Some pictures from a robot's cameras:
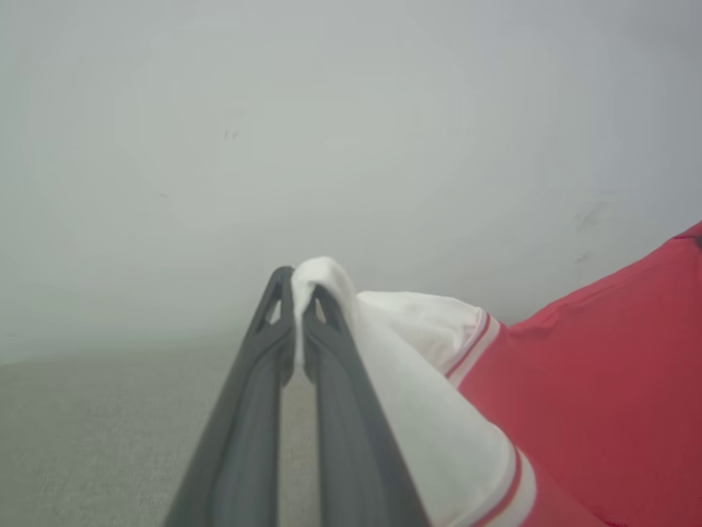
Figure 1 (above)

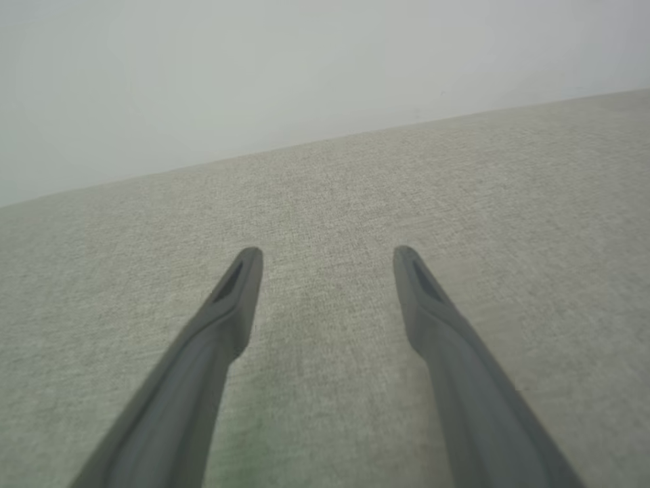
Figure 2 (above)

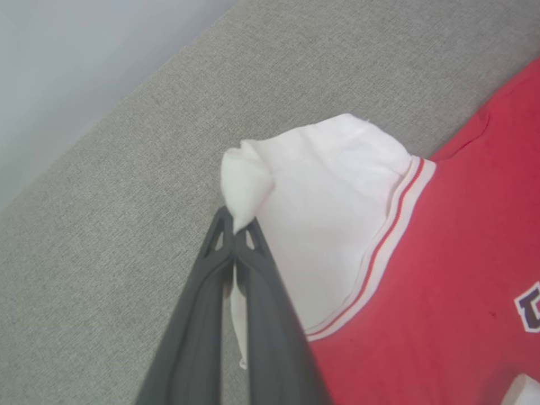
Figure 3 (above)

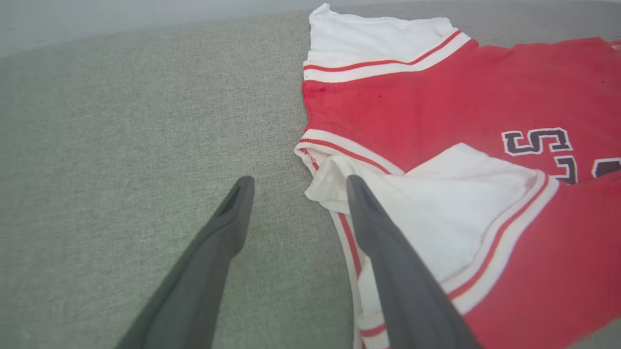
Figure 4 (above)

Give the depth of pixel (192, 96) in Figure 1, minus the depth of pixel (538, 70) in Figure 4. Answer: 25.3 centimetres
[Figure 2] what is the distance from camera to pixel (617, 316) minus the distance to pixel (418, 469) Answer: Approx. 2.3 centimetres
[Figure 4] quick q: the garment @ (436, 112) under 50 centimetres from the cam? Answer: Yes
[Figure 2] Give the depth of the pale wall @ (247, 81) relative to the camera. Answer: Approx. 43.1 centimetres
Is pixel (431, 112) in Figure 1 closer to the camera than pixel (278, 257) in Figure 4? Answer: No
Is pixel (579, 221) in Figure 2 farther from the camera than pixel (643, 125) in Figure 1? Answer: No
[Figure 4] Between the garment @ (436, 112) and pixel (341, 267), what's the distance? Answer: Approx. 14.6 centimetres
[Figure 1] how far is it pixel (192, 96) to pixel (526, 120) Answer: Approx. 55.8 centimetres
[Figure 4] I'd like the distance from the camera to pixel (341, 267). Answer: Approx. 14.2 centimetres
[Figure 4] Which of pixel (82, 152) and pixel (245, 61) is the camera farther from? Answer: Pixel (245, 61)
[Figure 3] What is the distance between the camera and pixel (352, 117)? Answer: Approx. 20.4 centimetres
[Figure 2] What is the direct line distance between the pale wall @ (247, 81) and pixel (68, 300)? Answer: Approx. 36.0 centimetres
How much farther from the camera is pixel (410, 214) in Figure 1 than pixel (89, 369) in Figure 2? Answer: 52.2 centimetres
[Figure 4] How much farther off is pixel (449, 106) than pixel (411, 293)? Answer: Approx. 13.9 centimetres
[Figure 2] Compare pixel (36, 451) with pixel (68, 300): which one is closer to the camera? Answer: Pixel (36, 451)
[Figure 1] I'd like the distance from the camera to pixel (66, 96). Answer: Approx. 44.2 centimetres
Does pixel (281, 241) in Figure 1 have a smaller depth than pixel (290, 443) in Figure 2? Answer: No
